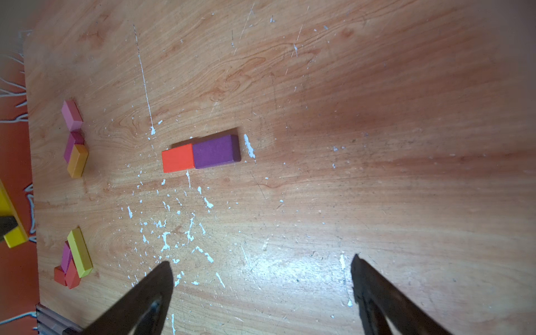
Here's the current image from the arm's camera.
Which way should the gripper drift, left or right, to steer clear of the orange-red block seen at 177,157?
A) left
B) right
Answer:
B) right
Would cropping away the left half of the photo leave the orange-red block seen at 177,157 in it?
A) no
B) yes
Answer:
A) no
